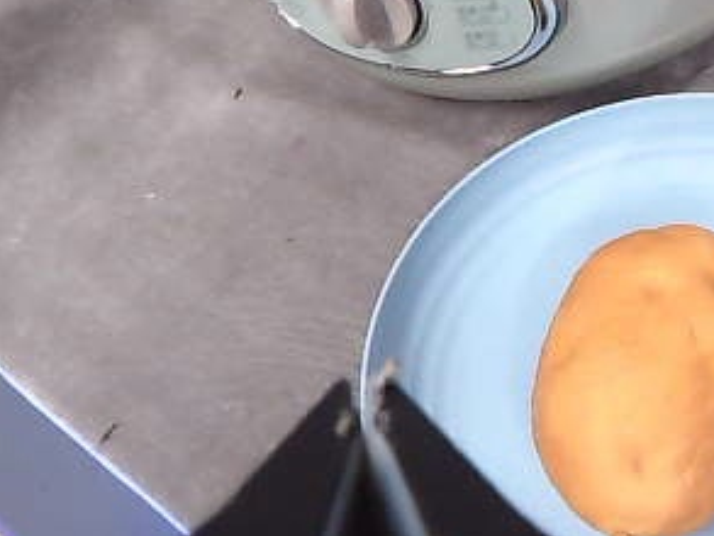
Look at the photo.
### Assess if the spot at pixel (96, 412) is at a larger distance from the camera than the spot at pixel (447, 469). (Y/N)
Y

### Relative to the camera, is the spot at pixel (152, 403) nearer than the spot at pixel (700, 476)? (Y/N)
N

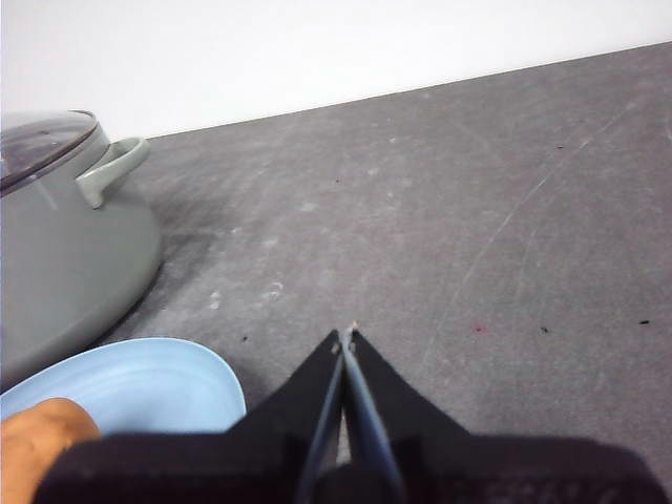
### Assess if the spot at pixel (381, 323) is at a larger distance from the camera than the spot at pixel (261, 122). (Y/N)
N

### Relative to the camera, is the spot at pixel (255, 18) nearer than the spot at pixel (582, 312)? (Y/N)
N

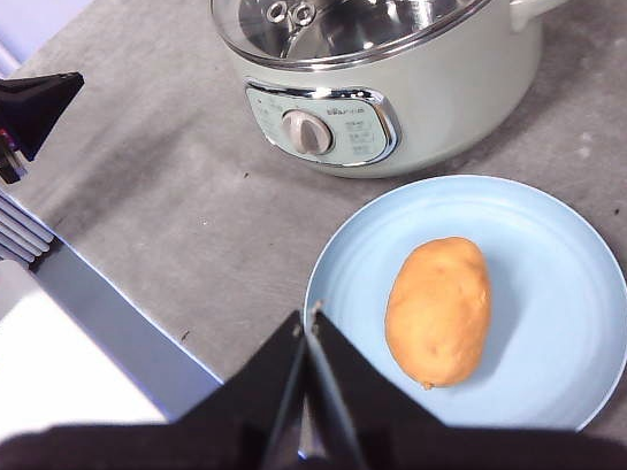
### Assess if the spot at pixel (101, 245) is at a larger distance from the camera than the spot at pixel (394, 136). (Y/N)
Y

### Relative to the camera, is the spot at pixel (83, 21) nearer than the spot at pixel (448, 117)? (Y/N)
N

